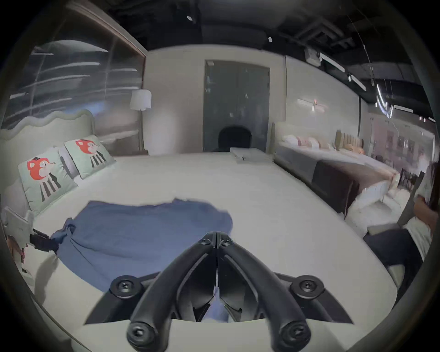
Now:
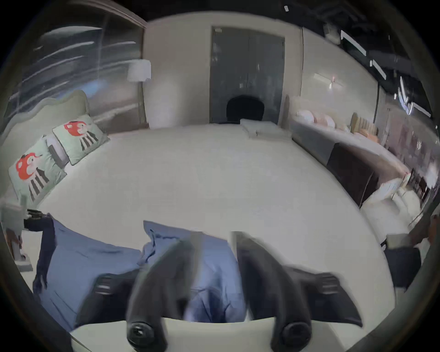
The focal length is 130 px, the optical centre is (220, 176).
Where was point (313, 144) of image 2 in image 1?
[298, 165]
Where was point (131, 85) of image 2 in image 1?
[133, 112]
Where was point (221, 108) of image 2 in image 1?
[214, 138]
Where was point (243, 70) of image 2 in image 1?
[233, 102]
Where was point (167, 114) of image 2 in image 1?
[164, 142]
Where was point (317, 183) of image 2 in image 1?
[289, 190]
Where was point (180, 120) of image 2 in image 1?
[177, 148]
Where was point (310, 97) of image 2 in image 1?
[295, 122]
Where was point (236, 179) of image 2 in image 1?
[226, 189]
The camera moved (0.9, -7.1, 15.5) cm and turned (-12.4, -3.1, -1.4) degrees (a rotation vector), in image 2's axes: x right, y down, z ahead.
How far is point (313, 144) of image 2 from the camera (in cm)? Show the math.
Match in image 1: (298, 165)
Lens distortion: too large to triangulate
Depth by eye ~ 153.0 cm
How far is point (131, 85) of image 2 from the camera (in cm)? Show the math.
Match in image 1: (133, 112)
Lens distortion: too large to triangulate
Depth by eye ~ 157.7 cm
